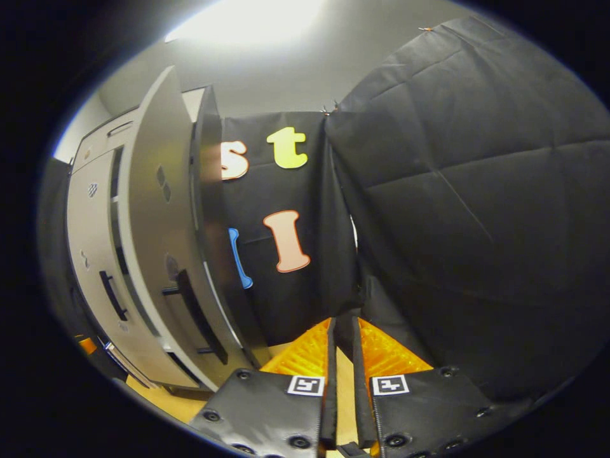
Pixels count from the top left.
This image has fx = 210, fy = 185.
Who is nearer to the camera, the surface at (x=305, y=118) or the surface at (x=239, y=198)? the surface at (x=239, y=198)
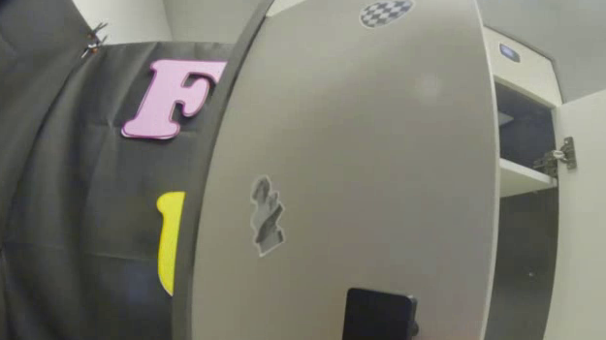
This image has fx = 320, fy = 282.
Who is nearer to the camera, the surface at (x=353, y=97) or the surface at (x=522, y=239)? the surface at (x=353, y=97)
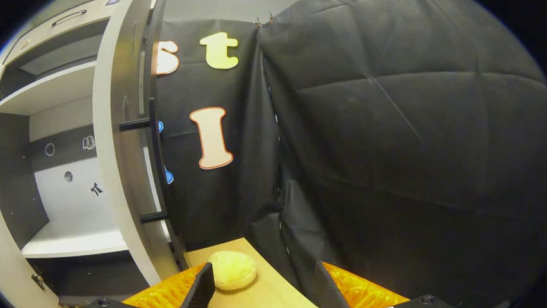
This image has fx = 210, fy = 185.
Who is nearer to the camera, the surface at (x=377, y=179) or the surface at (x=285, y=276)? the surface at (x=377, y=179)
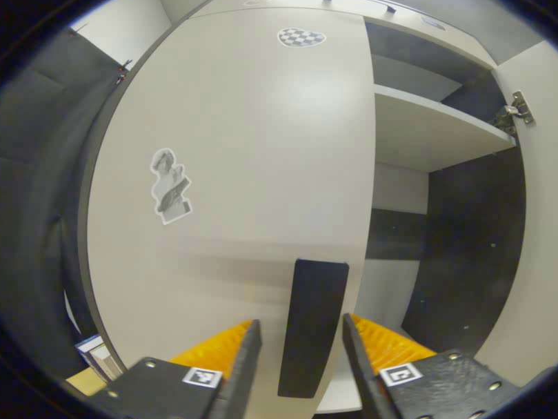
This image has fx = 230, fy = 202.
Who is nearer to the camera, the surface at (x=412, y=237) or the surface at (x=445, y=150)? the surface at (x=445, y=150)
